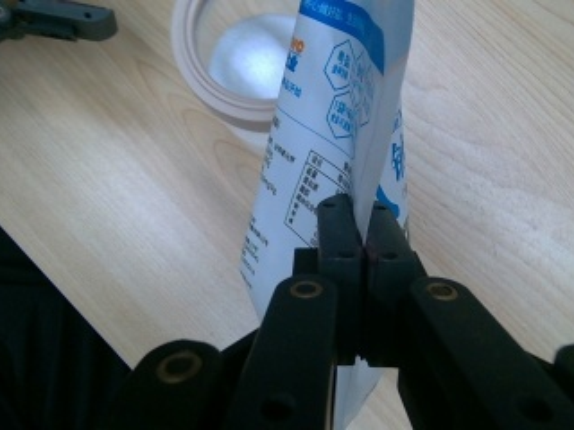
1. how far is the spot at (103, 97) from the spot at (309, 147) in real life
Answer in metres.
0.191 m
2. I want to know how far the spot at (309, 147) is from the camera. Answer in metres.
0.135 m
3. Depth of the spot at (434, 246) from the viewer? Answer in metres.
0.236 m
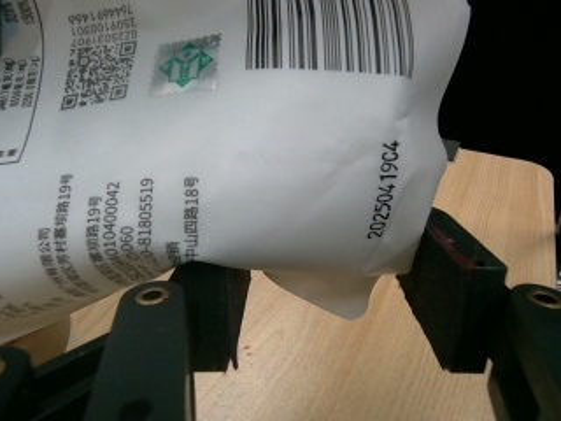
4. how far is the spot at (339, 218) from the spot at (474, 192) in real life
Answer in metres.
0.291 m
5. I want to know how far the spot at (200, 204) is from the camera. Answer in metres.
0.068 m
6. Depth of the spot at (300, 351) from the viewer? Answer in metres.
0.200 m
